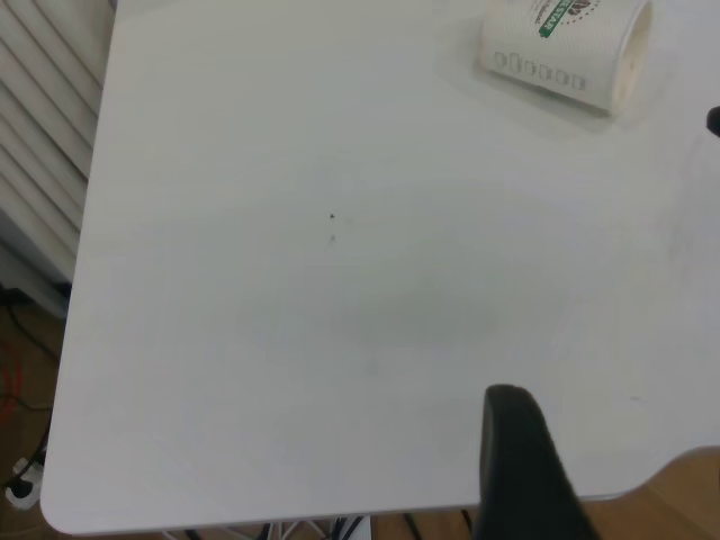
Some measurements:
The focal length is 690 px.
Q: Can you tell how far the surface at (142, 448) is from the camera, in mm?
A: Its depth is about 494 mm.
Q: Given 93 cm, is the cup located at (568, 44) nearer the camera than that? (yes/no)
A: Yes.
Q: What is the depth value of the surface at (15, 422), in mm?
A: Around 1459 mm.
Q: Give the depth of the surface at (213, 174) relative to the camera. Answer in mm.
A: 591 mm.
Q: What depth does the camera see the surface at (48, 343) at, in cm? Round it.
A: 153 cm or so.
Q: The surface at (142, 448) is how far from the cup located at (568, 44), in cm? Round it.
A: approx 43 cm
